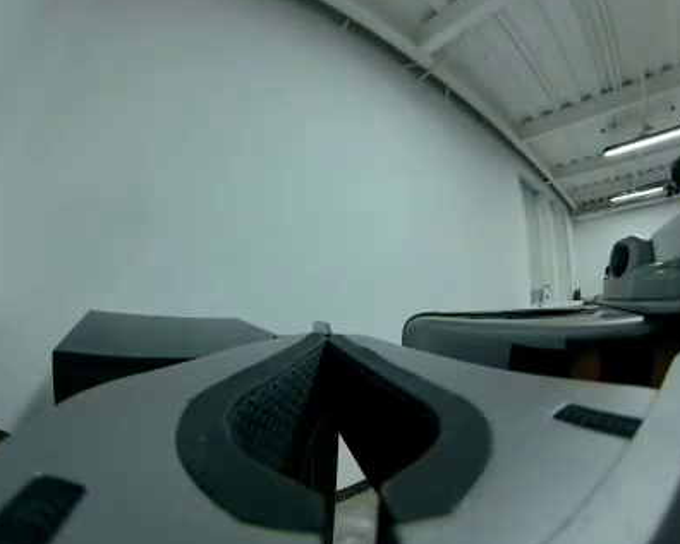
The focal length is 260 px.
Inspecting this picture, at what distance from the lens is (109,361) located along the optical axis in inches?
10.09

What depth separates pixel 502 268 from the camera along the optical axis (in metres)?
2.310

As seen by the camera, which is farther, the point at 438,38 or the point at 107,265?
the point at 438,38

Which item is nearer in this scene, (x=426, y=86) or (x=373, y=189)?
(x=373, y=189)

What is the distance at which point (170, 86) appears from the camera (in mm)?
722

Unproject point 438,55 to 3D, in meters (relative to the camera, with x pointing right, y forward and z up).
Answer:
(0.859, 1.587, 1.712)

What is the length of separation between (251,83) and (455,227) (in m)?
1.648

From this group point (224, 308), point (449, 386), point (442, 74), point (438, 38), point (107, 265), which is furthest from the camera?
point (442, 74)

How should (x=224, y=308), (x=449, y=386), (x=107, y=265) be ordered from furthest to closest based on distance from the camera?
(x=224, y=308), (x=107, y=265), (x=449, y=386)

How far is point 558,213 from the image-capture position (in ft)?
13.375

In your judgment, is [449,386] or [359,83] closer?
[449,386]

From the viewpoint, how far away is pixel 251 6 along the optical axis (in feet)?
2.849

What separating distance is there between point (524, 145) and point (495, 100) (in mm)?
968

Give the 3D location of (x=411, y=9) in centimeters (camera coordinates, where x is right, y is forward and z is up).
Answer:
(56.4, 123.0, 182.4)

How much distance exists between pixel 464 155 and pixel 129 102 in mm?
2378

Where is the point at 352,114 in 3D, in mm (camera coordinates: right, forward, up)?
(85, 1286, 886)

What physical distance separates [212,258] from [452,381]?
0.961m

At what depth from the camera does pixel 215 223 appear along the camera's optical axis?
0.892 m

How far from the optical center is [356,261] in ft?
4.226

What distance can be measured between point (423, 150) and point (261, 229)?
51.44 inches

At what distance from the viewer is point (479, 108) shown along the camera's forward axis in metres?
2.134

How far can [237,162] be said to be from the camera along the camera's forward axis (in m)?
0.926

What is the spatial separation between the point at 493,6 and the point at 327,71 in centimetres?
130.0
